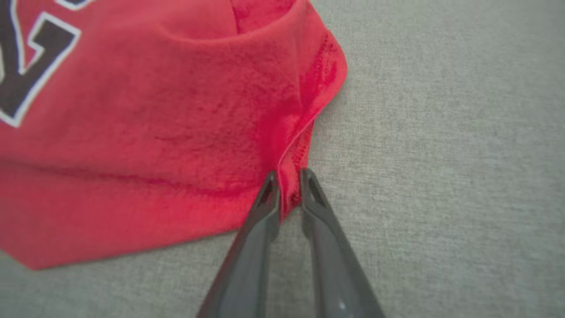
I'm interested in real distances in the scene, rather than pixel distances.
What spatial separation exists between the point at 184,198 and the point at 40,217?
0.212 feet

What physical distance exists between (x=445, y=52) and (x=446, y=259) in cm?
13.7

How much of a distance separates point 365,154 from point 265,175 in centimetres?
5.0

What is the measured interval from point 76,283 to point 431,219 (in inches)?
5.99

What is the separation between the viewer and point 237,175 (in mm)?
100

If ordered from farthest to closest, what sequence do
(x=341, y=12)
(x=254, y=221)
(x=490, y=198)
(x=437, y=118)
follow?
(x=341, y=12) > (x=437, y=118) > (x=490, y=198) > (x=254, y=221)

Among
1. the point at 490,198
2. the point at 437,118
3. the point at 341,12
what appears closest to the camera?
the point at 490,198

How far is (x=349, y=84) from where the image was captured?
133mm

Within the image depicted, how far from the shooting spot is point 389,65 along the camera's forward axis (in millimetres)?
141

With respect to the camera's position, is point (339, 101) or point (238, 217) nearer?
point (238, 217)

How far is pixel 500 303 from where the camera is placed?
0.243 ft

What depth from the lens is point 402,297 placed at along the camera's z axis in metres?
0.08

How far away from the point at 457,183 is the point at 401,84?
0.07 m

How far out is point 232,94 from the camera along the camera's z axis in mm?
97

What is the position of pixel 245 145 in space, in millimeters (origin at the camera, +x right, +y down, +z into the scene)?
(-16, -6, 101)

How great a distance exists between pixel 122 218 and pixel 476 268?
14.5 cm

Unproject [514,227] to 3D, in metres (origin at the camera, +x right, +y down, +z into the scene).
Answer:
(0.096, 0.028, 0.086)

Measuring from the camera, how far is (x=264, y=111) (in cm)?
10.1

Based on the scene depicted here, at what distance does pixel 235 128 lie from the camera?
0.10 metres

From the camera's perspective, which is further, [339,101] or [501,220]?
[339,101]

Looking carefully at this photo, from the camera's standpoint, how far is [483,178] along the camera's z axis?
9.7 centimetres

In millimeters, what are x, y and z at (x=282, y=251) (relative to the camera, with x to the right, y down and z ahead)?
(0, 38, 89)

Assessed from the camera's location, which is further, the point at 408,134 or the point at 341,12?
the point at 341,12
